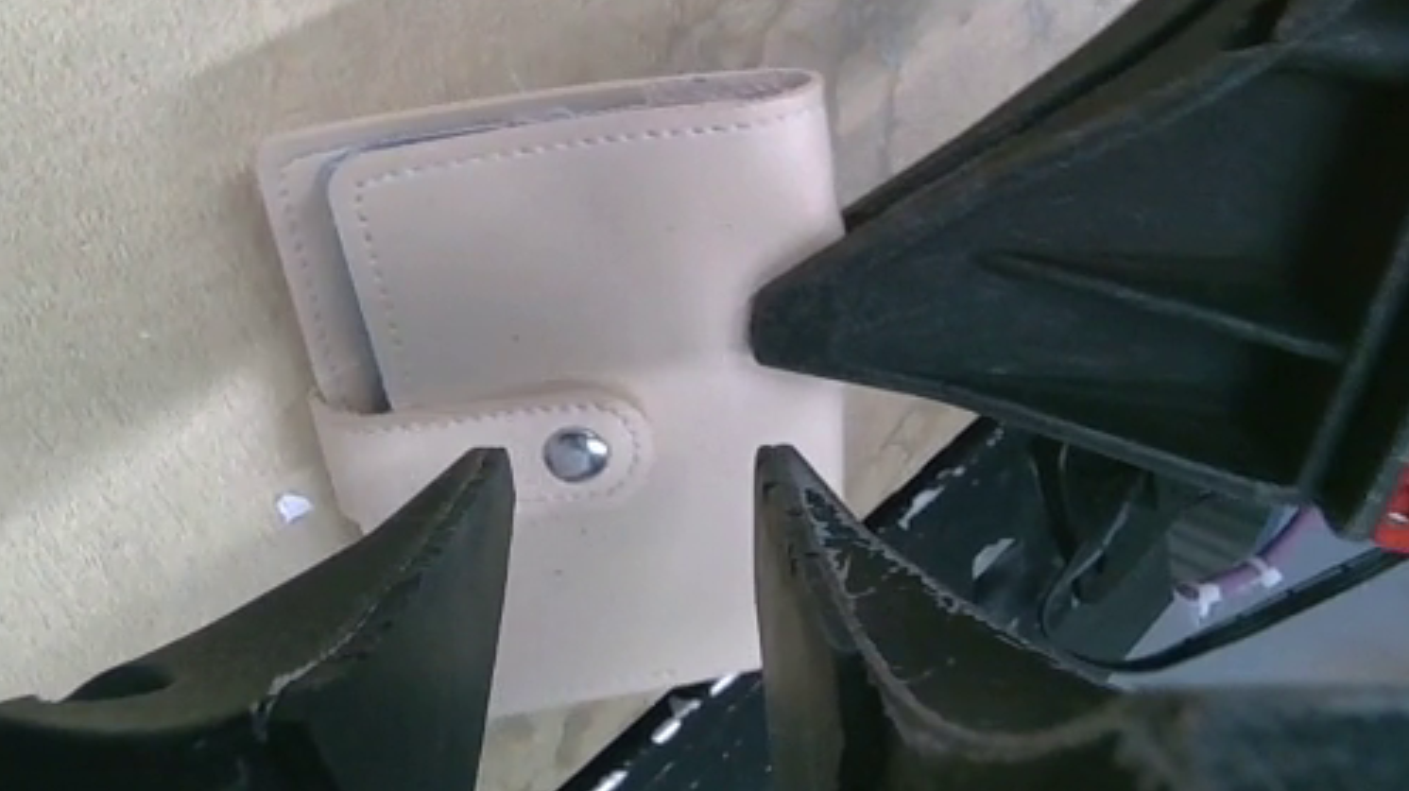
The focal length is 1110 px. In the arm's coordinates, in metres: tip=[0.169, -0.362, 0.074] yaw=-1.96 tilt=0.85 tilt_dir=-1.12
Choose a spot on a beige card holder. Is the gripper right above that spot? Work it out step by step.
Beige card holder: pixel (523, 273)
Spot straight below the gripper: (537, 417)
Offset right in the image: about -0.001 m
Offset up in the image: about 0.022 m
Image right, in the arm's axes = (cos(yaw), sin(yaw)) = (cos(-1.96), sin(-1.96)) = (-0.379, -0.925)
Image up, in the arm's axes = (-sin(yaw), cos(yaw)) = (0.925, -0.379)
Move = offset right * image right + offset up * image up = -0.001 * (-0.379, -0.925) + 0.022 * (0.925, -0.379) = (0.021, -0.007) m
Target = tip + move = (0.169, -0.362) + (0.021, -0.007) = (0.190, -0.369) m
Length of the move = sqrt(0.021^2 + (-0.007)^2) = 0.022 m
Lined up (within 0.02 m)? 0.022 >= 0.02, so no
